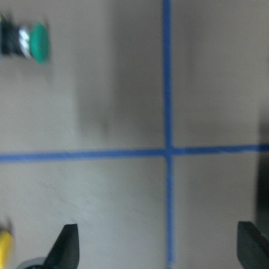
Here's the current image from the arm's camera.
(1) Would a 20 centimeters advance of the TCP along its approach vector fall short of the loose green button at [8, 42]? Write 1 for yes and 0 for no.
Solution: 0
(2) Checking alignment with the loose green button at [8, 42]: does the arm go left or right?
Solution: Left
